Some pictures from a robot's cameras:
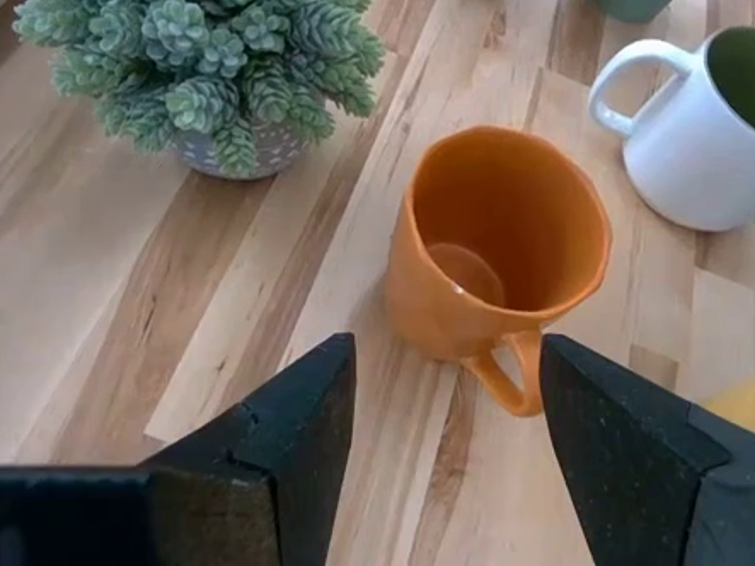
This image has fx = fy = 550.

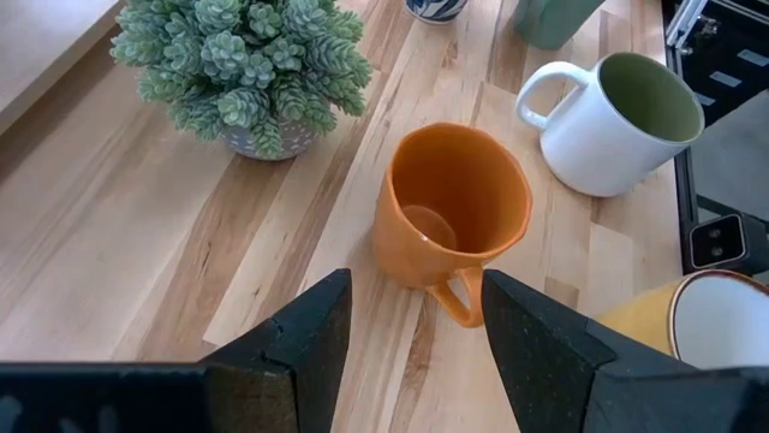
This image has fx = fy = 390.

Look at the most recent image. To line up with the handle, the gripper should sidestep right.
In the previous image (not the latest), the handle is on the right.
